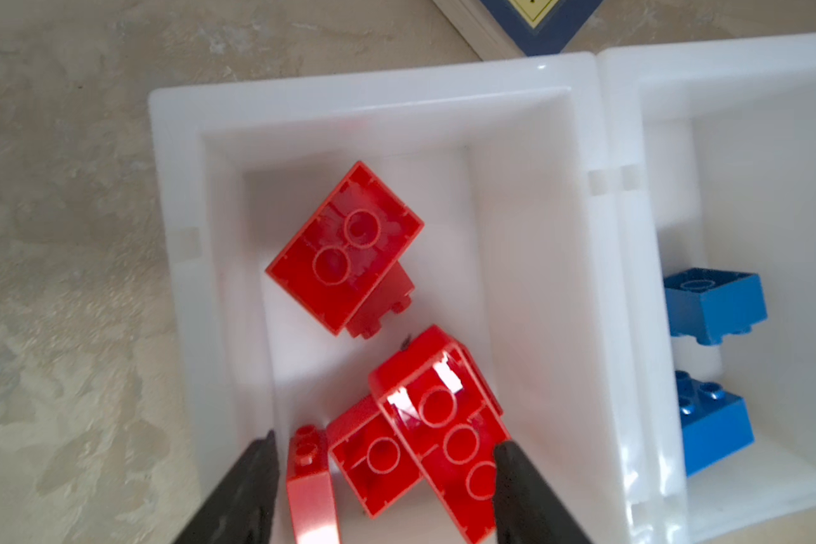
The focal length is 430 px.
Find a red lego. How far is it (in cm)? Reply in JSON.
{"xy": [338, 269], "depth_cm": 14.4}
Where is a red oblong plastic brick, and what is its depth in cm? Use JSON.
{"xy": [439, 406], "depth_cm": 14.6}
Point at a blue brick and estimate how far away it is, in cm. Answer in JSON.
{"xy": [714, 301], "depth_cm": 17.8}
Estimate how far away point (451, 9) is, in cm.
18.8
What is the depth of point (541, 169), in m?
0.137
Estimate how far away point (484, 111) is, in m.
0.132
